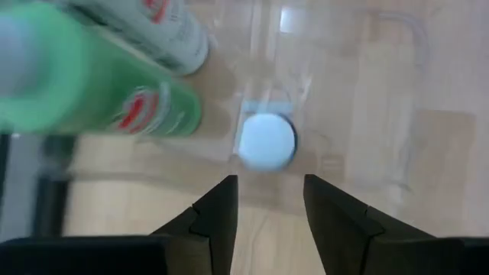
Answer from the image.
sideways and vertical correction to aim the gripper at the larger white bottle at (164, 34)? 59 mm to the left / 64 mm up
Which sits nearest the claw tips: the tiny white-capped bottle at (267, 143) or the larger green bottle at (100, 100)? the tiny white-capped bottle
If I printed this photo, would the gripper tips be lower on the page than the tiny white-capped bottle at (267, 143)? yes
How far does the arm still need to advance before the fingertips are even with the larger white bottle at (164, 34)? 62 mm
